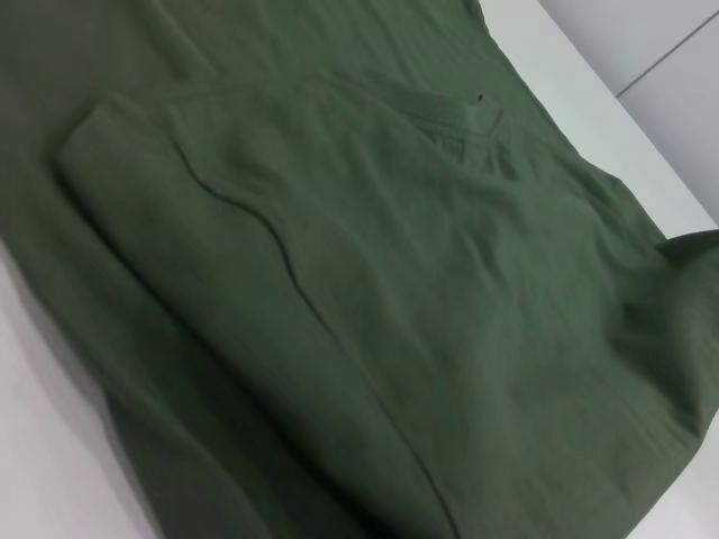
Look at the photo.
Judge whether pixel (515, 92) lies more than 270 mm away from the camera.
yes

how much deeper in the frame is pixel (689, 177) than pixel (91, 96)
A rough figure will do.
It's 639 mm farther away.

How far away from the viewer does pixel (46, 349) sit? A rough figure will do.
192 mm from the camera.

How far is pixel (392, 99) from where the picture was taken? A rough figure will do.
Maybe 406 mm.

